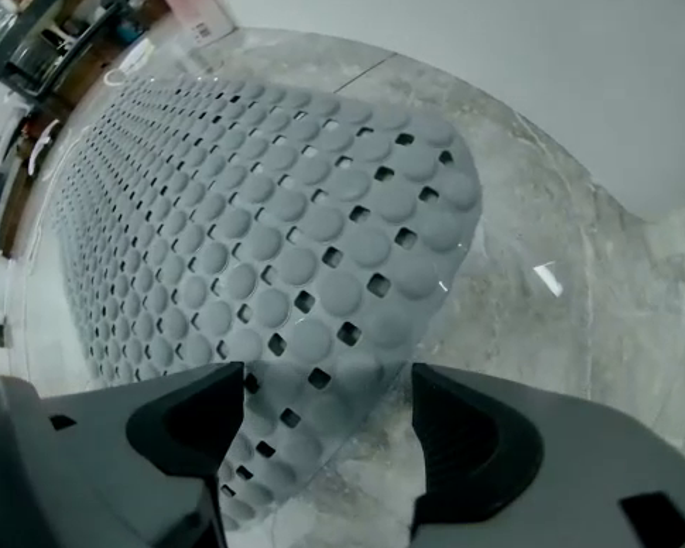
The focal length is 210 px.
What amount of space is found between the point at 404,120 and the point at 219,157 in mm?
151

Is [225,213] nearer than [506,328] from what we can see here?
No

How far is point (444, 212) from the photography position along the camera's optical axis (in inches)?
4.65

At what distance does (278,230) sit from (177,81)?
0.356m

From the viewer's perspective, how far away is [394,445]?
101mm

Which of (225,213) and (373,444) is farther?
(225,213)

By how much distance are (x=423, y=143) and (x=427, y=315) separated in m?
0.113

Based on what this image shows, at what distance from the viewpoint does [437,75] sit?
13.9cm

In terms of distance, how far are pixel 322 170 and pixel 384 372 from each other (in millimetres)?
128

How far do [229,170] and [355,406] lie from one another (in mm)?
182

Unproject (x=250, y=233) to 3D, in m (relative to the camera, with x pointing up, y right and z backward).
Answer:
(0.026, -0.060, -0.130)

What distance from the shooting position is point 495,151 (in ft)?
0.395

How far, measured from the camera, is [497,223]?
113 mm

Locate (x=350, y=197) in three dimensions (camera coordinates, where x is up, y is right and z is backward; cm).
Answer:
(4.7, 0.6, -12.6)

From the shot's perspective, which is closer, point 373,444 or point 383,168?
point 373,444

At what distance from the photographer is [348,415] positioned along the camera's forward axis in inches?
4.11

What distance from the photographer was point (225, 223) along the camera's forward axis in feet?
0.439

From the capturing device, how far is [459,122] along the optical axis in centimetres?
12.8

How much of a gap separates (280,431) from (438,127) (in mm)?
222

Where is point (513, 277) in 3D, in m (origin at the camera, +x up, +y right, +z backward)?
(-0.003, 0.099, -0.107)

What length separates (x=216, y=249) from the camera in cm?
13.0
